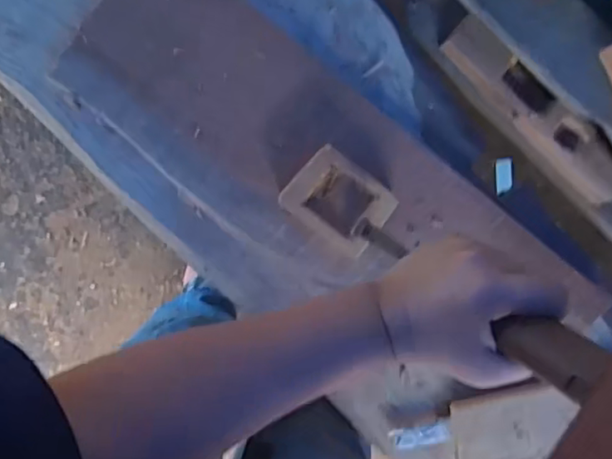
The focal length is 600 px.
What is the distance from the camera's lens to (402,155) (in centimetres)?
54.1

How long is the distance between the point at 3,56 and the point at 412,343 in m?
0.409

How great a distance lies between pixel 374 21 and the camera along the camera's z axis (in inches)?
21.01

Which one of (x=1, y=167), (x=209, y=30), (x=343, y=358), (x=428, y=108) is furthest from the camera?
(x=1, y=167)

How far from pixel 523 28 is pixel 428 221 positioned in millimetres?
182

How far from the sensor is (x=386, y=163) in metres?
0.540

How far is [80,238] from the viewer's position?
1.185 metres

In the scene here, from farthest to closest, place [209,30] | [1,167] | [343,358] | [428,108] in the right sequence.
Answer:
1. [1,167]
2. [428,108]
3. [209,30]
4. [343,358]

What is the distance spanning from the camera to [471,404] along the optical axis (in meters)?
0.562

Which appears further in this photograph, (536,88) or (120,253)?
(120,253)

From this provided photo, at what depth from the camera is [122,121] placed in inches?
20.11

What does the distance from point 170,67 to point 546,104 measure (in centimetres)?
33.3

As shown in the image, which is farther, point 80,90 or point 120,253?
point 120,253

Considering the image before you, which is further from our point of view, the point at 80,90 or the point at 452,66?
the point at 452,66

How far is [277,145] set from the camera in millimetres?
519

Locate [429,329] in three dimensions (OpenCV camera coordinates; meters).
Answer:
(0.072, 0.059, 0.349)

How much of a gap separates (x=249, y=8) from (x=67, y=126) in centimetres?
18.4

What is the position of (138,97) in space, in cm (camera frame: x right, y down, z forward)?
(-13.8, -10.9, 50.5)

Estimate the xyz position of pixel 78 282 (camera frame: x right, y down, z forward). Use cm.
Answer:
(-44.2, 10.3, 119.6)

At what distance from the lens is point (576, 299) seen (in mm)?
558

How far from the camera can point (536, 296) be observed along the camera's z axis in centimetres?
32.6

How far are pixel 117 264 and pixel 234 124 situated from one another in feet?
2.505

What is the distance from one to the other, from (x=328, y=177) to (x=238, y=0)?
0.162 meters
